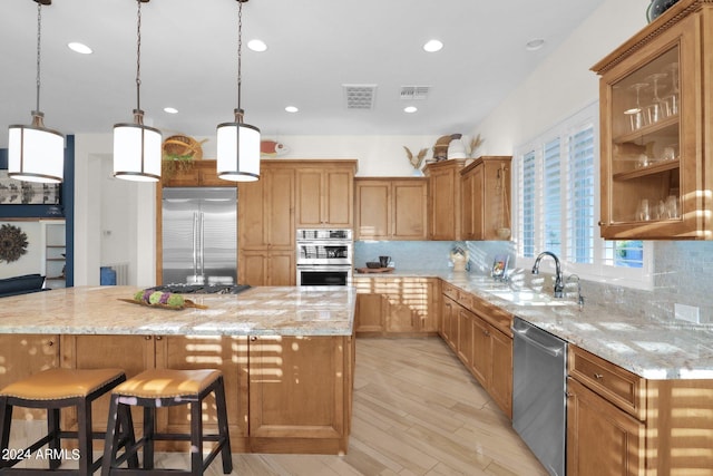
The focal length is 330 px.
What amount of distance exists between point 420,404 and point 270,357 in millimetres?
1448

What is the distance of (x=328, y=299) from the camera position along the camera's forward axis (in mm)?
2518

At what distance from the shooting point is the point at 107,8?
2.34m

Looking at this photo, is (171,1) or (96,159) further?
(96,159)

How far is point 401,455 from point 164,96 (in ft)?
13.7

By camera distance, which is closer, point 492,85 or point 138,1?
point 138,1

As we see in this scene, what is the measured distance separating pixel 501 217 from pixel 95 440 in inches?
154

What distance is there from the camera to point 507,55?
2898 mm

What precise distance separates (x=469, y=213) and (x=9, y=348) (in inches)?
166

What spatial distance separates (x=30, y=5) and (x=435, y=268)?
4986 mm

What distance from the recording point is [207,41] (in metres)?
2.72

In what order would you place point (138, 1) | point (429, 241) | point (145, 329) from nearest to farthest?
point (145, 329) < point (138, 1) < point (429, 241)

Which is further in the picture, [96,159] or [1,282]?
[96,159]

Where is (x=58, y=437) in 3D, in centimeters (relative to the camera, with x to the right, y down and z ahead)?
(-169, 113, 188)

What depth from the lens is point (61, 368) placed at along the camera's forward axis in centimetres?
185

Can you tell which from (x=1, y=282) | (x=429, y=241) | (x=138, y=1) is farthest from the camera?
(x=429, y=241)

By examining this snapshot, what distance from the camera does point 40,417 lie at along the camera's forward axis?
2.23m

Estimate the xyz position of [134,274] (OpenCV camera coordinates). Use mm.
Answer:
(-4434, 733, 6629)

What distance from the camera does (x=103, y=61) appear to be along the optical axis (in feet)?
9.93

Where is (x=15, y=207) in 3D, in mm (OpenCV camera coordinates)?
(-5860, -516, 5703)

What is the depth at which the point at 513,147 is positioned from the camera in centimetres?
364

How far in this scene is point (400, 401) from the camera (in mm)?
2768

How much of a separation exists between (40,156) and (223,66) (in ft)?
5.56
